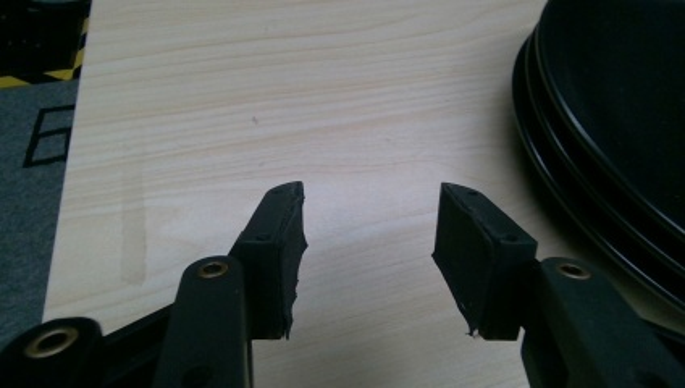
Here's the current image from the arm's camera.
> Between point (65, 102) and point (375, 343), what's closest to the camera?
Point (375, 343).
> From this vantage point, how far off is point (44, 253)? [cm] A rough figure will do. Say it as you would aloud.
Seventy-nine centimetres.
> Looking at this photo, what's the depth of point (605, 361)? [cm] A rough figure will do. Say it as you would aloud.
Five centimetres.
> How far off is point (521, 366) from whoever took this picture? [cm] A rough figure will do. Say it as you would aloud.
Thirteen centimetres.
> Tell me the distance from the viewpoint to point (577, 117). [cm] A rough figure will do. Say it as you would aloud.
Fifteen centimetres.
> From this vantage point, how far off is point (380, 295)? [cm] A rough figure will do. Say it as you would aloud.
Fourteen centimetres.
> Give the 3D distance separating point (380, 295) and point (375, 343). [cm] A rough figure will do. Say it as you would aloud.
Two centimetres.
